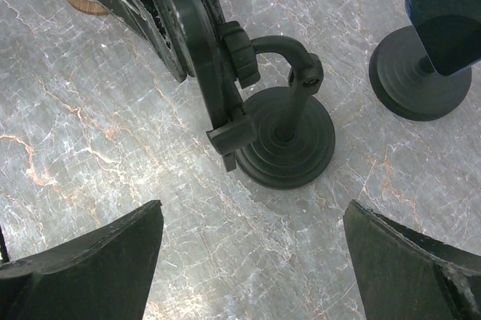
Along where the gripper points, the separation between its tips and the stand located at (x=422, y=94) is 19.9cm.
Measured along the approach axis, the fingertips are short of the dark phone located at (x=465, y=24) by 11.7cm.
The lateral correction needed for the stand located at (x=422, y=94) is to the right.
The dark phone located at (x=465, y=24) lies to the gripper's right.
